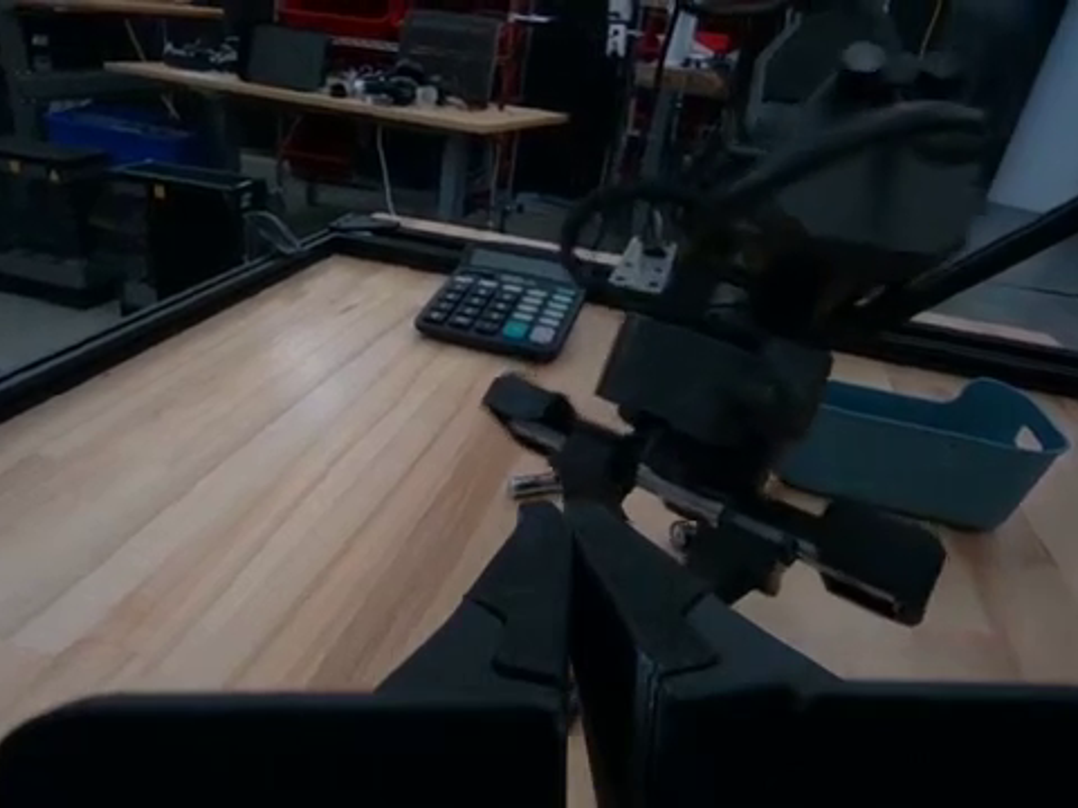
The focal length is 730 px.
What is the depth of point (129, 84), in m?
3.317
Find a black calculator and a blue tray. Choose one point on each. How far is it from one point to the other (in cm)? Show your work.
Black calculator: at (504, 310), depth ~ 58.9 cm
Blue tray: at (926, 458), depth ~ 39.0 cm
Difference in the image plane ~ 24.7 cm
Depth difference = 58.9 - 39.0 = 19.9 cm
Distance = sqrt(difference in the image plane**2 + depth difference**2) = sqrt(24.7**2 + 19.9**2) = 31.7 cm
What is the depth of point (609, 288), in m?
0.678
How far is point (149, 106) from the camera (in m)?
3.423
